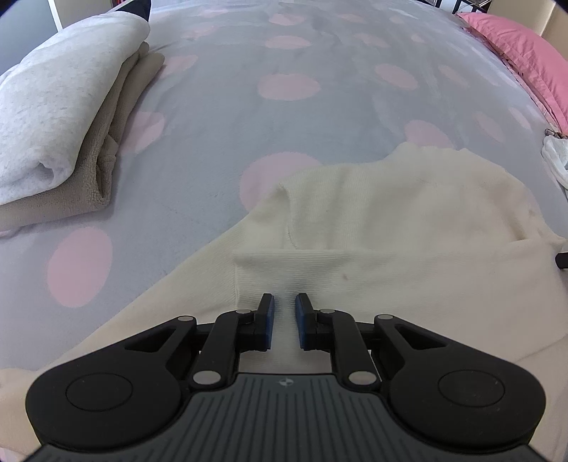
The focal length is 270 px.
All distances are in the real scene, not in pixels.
The direct distance between the spot at pixel x=198, y=60 and the spot at pixel x=115, y=309 works out to 13.3 inches.
In this image, the depth of the spot at pixel x=297, y=260 is roughly 6.1 inches.
The spot at pixel x=233, y=324 and the spot at pixel x=265, y=176 are 5.8 inches apart.
Of the spot at pixel x=233, y=324 and the spot at pixel x=265, y=176, the shallower in depth is the spot at pixel x=233, y=324.
The spot at pixel x=77, y=154 has a depth from the camera of 6.1 inches.
Between the spot at pixel x=115, y=309 and the spot at pixel x=198, y=60, the one that comes first in depth is the spot at pixel x=115, y=309.
Seen from the camera, the spot at pixel x=474, y=93 lies at a depth of 13.7 inches.
